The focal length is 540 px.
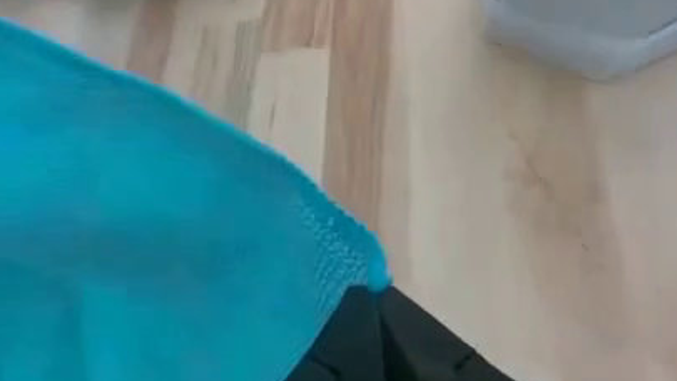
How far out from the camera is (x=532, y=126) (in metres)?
0.271

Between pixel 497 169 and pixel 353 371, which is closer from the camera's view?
pixel 353 371

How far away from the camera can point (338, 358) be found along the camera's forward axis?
0.236 feet

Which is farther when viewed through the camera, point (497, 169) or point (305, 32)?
point (305, 32)

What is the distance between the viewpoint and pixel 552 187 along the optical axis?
0.252 meters

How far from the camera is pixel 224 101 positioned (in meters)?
0.311

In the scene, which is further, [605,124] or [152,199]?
[605,124]

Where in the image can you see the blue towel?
(345,259)

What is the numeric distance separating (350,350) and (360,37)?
0.269 metres

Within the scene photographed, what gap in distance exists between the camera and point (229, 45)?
0.333m

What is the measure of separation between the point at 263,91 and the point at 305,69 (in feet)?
0.089

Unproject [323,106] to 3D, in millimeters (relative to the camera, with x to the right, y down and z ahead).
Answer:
(-9, -46, 297)

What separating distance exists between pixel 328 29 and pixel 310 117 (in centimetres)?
6.6

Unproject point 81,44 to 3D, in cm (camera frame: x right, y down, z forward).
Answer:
(-17.3, -9.8, 35.8)

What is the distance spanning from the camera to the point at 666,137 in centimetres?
25.6

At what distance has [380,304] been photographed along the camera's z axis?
0.308 ft

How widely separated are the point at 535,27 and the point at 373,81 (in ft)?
0.278

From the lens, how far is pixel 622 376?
0.678ft
